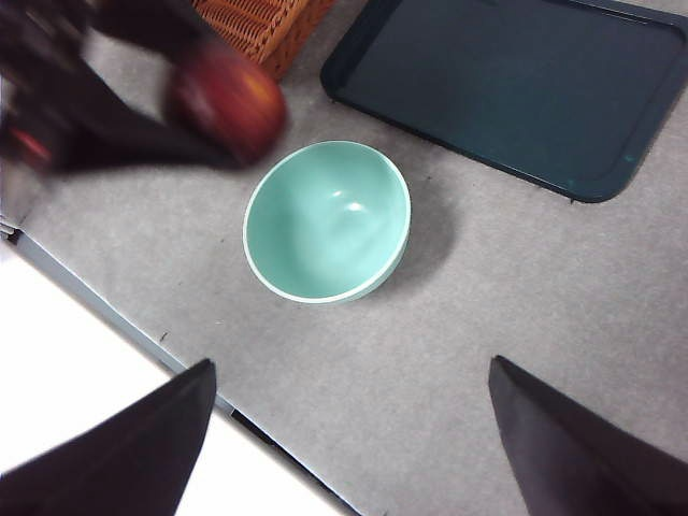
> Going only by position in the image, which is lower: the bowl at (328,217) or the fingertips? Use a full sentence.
In the image, the fingertips appear lower than the bowl at (328,217).
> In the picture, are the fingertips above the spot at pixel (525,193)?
No.
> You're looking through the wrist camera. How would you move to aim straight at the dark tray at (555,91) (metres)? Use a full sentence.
Getting the TCP in line with the dark tray takes 0.154 metres right and 0.055 metres up.
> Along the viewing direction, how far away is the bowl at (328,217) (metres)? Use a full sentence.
The image puts the bowl at a depth of 0.387 metres.
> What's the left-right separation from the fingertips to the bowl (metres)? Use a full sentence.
The arm's lateral step to align the jaws with the bowl is 0.020 metres left.
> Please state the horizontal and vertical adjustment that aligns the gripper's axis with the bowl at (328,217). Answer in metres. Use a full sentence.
To line the gripper up with the bowl at (328,217) in its own frame, it should move 0.020 metres left and 0.039 metres down.
